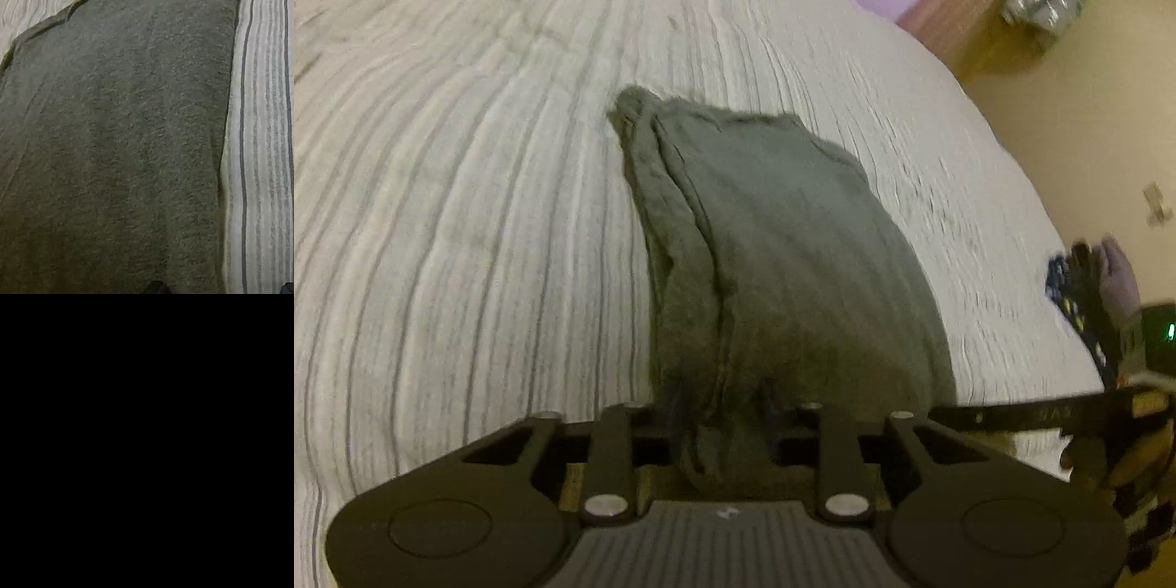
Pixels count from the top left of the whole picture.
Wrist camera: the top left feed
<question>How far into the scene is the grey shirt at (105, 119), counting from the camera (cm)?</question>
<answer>18.8 cm</answer>
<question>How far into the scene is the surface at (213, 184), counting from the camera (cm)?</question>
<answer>14.6 cm</answer>
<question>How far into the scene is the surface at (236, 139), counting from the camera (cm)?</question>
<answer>15.3 cm</answer>
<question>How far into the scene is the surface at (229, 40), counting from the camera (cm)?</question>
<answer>17.7 cm</answer>
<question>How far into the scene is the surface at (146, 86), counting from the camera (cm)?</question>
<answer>18.3 cm</answer>
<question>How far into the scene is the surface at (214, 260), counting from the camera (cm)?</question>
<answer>13.2 cm</answer>
